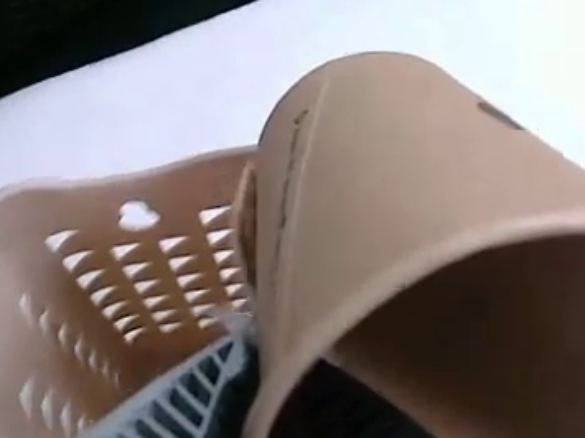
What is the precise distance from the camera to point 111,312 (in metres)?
0.265

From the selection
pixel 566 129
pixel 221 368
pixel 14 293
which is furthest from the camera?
pixel 566 129

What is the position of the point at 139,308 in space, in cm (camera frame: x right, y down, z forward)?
(-5.6, 3.3, 27.2)

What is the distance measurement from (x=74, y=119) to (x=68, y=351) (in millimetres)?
164

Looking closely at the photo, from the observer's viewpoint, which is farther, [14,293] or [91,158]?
[91,158]

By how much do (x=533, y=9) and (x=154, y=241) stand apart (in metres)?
0.242

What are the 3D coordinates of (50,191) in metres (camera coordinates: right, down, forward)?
(-0.066, -0.007, 0.205)

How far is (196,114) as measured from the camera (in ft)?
1.219

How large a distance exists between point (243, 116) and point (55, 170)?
95 mm

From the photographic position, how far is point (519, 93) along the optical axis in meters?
0.363

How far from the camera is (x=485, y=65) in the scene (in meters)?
0.370

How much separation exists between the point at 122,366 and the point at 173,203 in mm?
86

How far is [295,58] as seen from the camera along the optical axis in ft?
1.248

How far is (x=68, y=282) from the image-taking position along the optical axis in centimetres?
23.8

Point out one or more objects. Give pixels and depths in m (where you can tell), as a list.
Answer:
- basket (88, 292): 0.251 m
- brown paper cup (465, 242)

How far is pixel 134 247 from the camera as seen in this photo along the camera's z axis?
0.244m

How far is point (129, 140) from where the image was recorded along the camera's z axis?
0.367m

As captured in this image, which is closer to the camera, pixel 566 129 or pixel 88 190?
pixel 88 190
